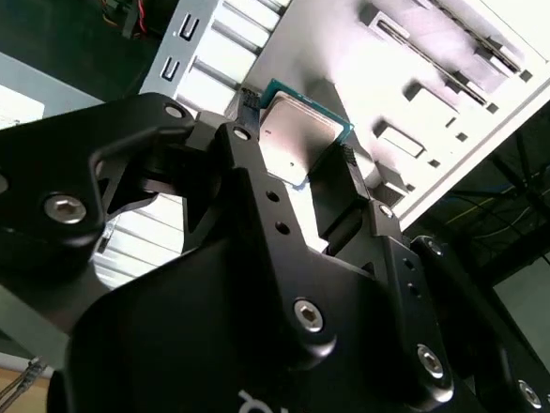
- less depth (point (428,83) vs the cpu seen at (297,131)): cpu seen at (297,131)
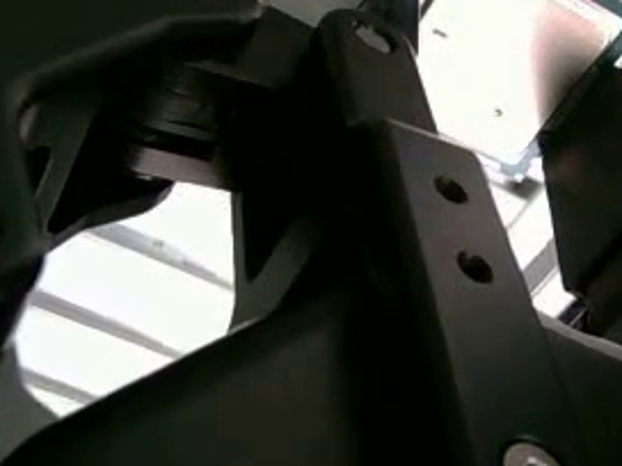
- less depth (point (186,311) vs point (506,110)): point (506,110)
